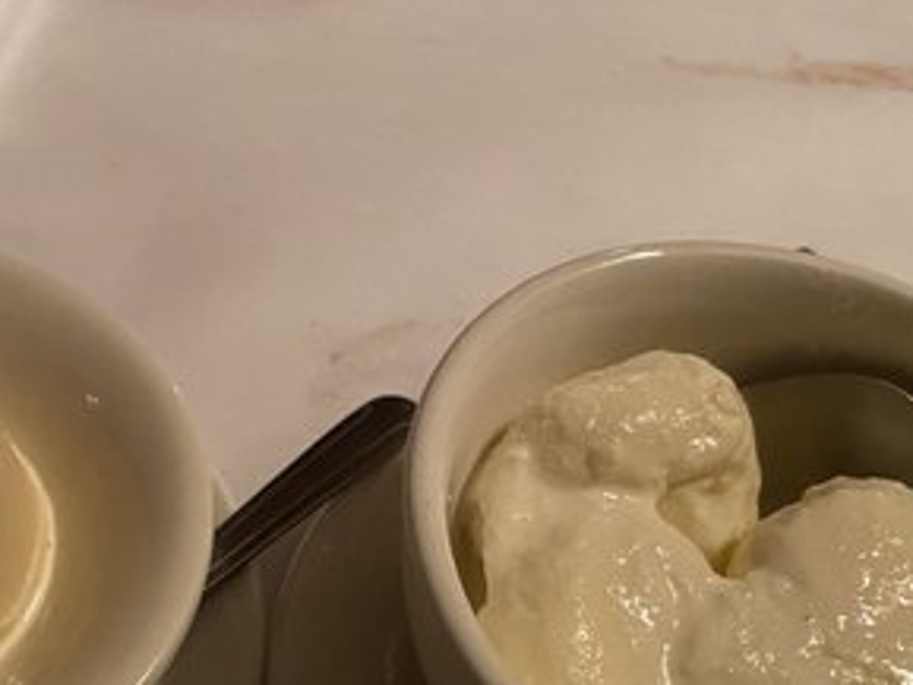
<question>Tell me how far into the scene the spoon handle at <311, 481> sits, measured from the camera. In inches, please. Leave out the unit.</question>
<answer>17.3</answer>
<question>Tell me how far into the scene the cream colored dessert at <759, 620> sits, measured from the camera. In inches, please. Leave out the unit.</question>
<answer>15.5</answer>
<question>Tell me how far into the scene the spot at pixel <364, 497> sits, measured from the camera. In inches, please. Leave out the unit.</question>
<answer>17.6</answer>
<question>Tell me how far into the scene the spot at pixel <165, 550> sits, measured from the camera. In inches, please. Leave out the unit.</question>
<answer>15.9</answer>
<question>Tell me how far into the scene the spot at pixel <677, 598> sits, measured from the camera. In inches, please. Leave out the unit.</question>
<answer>15.5</answer>
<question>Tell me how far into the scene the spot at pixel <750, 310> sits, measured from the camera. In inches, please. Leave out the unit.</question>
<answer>16.9</answer>
